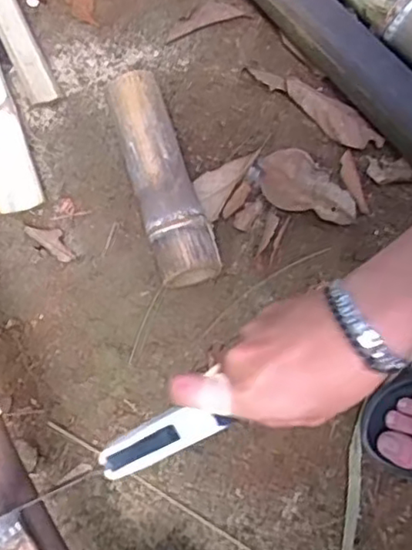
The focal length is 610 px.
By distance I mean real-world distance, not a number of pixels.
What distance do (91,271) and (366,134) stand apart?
35.7 centimetres

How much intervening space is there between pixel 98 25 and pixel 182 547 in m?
0.624

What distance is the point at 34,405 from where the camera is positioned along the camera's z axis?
64.7cm

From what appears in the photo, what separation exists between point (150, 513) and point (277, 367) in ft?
1.026

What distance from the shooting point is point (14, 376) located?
0.655m

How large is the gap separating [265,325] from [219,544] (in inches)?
12.37

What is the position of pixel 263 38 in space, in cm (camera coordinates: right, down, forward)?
(7.2, -30.4, 77.7)

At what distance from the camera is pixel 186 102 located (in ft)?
2.479

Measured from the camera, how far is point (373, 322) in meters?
0.358

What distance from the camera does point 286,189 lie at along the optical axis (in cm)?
72.3

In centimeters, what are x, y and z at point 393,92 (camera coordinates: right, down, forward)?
(20.4, -20.3, 68.7)

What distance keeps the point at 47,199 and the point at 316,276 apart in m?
0.319

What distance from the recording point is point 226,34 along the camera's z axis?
78.0cm

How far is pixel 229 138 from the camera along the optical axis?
747 mm

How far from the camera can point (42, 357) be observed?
0.659 m

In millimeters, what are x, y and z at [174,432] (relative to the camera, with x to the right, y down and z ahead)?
(-21, 97, 391)

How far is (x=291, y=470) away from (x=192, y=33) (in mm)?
533

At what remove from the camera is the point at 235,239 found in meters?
0.709
